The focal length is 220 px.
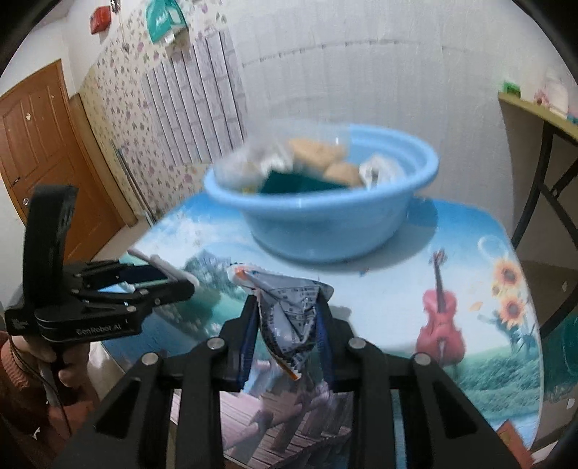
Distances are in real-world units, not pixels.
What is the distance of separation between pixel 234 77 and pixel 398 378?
3.024 feet

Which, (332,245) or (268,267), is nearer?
(332,245)

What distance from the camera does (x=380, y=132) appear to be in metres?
0.265

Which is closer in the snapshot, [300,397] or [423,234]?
[300,397]

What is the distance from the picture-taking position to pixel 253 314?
102 mm

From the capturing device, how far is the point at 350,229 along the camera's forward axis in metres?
0.171

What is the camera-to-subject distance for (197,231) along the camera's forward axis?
0.325 meters

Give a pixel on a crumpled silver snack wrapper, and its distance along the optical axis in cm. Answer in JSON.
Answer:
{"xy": [289, 318], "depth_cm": 11.1}

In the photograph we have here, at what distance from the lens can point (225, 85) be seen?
26.82 inches

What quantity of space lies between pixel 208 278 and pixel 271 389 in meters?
0.144

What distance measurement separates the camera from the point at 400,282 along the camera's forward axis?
0.185 meters

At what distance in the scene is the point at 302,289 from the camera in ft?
0.394

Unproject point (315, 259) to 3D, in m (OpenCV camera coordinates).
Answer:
(0.028, 0.015, 0.210)

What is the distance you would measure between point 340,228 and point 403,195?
0.056 m

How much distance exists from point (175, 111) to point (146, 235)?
836 millimetres

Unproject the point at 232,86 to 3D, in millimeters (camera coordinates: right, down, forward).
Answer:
(-210, -603, 676)

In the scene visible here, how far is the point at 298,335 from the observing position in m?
0.107

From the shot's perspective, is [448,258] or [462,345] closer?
[462,345]
